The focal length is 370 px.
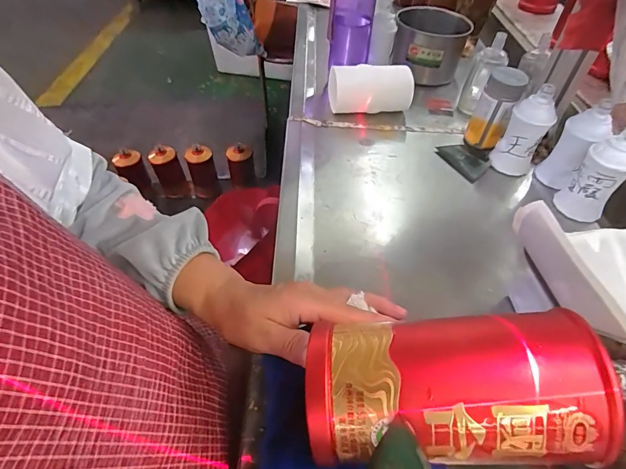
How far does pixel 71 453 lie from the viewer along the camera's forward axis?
0.580ft

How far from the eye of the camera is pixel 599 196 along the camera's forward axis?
449 mm

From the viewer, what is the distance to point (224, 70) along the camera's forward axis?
2202mm

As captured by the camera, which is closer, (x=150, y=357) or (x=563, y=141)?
(x=150, y=357)

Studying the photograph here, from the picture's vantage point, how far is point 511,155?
0.52m

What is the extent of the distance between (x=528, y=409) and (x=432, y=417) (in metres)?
0.05

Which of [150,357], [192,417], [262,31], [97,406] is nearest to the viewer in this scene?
[97,406]

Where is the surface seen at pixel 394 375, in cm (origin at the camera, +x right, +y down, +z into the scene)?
(4.6, 7.9, 20.0)

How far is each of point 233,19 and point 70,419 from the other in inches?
52.80

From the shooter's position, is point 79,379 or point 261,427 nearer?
point 79,379

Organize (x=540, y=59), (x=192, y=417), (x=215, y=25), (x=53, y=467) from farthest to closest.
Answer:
(x=215, y=25)
(x=540, y=59)
(x=192, y=417)
(x=53, y=467)

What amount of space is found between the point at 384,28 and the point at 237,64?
1.69m

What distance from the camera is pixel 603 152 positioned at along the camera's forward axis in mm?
433

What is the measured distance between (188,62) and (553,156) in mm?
2246

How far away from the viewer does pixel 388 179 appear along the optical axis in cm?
52.1

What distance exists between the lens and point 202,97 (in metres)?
2.15

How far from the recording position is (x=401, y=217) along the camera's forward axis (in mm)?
467

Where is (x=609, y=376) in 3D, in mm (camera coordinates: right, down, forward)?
(153, 73, 180)

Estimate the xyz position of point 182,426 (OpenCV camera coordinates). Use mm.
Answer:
(-91, 135, 252)

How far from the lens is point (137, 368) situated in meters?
0.23

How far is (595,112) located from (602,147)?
0.05 metres

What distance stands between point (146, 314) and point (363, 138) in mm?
441

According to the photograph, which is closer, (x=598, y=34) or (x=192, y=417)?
(x=192, y=417)
